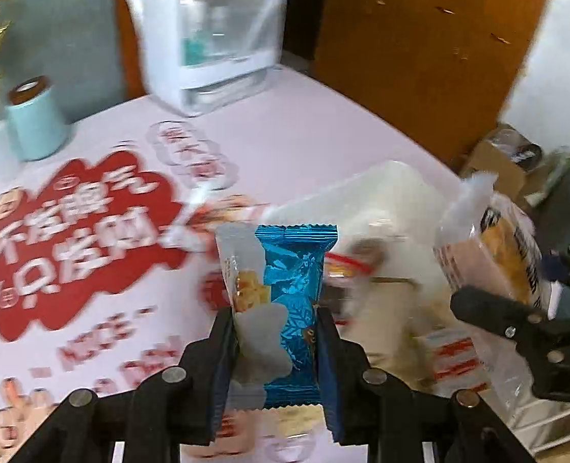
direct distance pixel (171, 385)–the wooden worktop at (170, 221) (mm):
Not in the image
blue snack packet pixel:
(297, 300)
